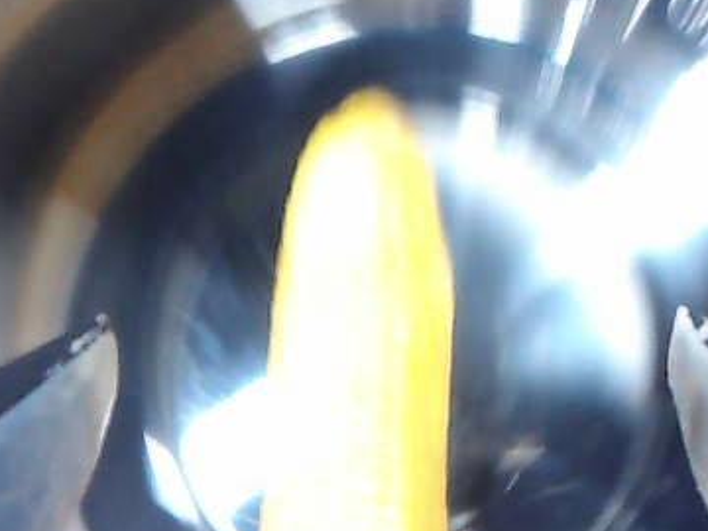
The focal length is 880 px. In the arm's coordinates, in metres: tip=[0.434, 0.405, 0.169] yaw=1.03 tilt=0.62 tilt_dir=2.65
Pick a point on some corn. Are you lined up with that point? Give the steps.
Corn: at (364, 284)
Where the gripper would land, going straight down: (413, 359)
Gap right in the picture ~ -0.010 m
Gap up in the picture ~ 0.015 m
Picture right, in the arm's axes = (cos(yaw), sin(yaw)) = (cos(1.03), sin(1.03)) = (0.515, 0.857)
Picture up, in the arm's axes = (-sin(yaw), cos(yaw)) = (-0.857, 0.515)
Move = gap right * picture right + gap up * picture up = -0.010 * (0.515, 0.857) + 0.015 * (-0.857, 0.515) = (-0.018, -0.001) m
Goal = tip + move = (0.434, 0.405) + (-0.018, -0.001) = (0.416, 0.404) m
Distance to move = sqrt((-0.018)**2 + (-0.001)**2) = 0.018 m
Lined up (within 0.02 m)? 0.018 < 0.02, so yes
